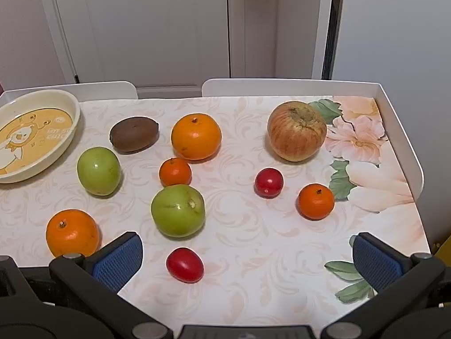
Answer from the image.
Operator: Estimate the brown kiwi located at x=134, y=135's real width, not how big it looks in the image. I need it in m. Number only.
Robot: 0.047
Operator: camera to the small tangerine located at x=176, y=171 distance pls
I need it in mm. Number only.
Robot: 366
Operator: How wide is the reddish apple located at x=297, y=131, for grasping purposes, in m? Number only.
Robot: 0.070
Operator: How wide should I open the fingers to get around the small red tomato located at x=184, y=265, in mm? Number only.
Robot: 37
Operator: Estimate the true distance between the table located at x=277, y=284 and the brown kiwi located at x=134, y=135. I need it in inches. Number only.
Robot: 9.9
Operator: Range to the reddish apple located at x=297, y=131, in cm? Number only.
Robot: 36.9
